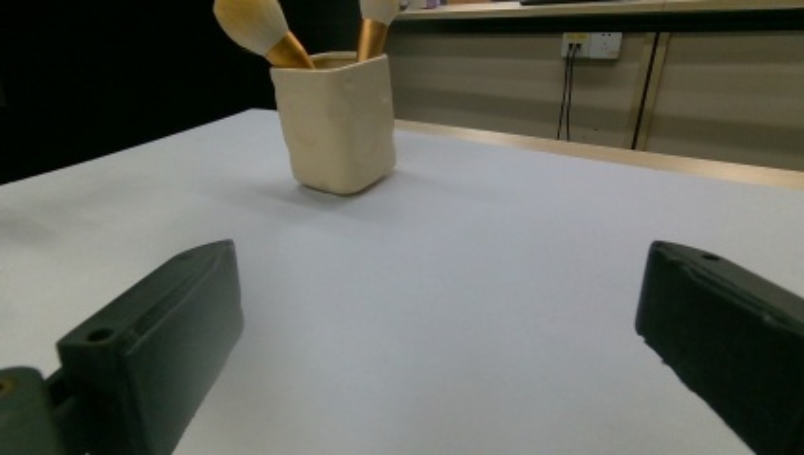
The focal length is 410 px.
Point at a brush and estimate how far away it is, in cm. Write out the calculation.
Pixel: (253, 21)
Edges: (243, 46), (285, 21)
Apparent size = √((285 - 243)² + (46 - 21)²) = 49 px
Real size ≈ 3.9 cm
Distance = focal length × real size / apparent size = 410 × 3.9 / 49 = 32.6 cm
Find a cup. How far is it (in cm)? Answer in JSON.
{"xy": [332, 97], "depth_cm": 31.6}
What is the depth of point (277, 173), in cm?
42.6
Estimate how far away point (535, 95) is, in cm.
142.7
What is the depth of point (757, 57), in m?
1.091
